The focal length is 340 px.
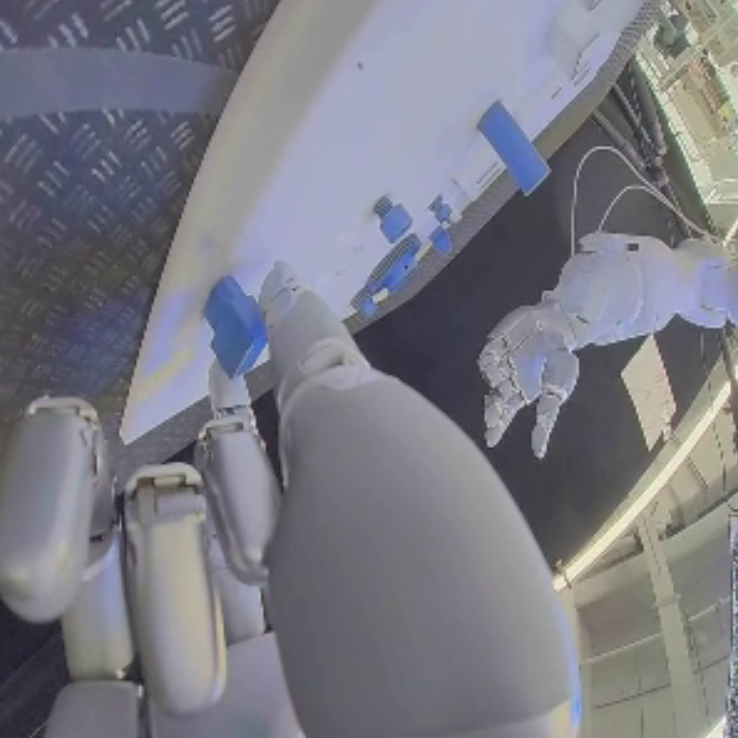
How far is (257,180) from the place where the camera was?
0.257 ft

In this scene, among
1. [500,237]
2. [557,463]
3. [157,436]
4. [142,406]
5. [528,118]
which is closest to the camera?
[142,406]

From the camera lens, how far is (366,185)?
0.399 ft

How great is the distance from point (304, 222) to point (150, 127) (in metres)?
0.063

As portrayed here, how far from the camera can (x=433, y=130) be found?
0.124m

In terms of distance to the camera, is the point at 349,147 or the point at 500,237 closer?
the point at 349,147

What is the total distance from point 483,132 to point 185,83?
0.142 meters

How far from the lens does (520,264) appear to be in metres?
0.887

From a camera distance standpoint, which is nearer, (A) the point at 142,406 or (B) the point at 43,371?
(B) the point at 43,371

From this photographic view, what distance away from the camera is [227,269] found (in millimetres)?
110

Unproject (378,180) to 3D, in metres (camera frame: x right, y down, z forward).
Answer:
(0.005, -0.060, 0.126)

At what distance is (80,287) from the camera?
2.58 inches

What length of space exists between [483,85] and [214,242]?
0.379 feet

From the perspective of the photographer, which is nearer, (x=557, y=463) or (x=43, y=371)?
(x=43, y=371)

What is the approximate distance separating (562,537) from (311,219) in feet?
4.423

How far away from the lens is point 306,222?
11.5 cm

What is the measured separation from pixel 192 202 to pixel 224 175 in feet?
0.040

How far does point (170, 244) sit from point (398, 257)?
0.221 metres

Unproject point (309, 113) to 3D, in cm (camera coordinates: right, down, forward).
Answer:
(-1.2, -4.8, 7.0)

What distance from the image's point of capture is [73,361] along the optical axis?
3.10 inches

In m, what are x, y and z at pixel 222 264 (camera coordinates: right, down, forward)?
(-0.049, -0.030, 0.106)

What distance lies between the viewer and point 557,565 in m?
1.091

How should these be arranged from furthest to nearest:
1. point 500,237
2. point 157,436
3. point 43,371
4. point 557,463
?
point 557,463 > point 500,237 > point 157,436 > point 43,371
